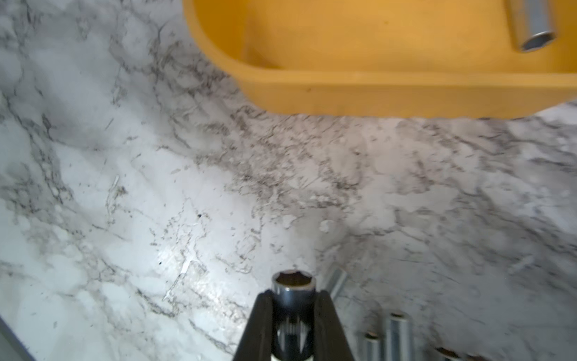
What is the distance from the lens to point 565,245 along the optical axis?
14.7cm

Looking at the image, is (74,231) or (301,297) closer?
(301,297)

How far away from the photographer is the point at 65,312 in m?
0.160

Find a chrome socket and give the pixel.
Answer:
(293, 284)

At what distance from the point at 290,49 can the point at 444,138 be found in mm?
127

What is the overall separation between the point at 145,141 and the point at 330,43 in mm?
156

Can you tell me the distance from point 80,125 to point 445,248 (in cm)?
27.4

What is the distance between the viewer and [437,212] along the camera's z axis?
6.09 inches

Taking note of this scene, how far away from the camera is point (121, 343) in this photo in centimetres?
15.4

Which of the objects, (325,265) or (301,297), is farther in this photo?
(325,265)

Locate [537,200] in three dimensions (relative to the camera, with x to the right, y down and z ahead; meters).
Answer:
(0.162, 0.012, 0.152)

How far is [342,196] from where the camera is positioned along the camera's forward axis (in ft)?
0.525

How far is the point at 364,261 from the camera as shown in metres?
0.153

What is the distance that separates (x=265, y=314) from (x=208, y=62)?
17.6 cm

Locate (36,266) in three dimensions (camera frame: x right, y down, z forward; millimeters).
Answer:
(-174, 55, 166)

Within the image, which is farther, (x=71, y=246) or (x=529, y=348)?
(x=71, y=246)

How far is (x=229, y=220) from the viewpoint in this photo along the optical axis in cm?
16.2

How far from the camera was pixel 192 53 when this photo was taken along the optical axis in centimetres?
18.6
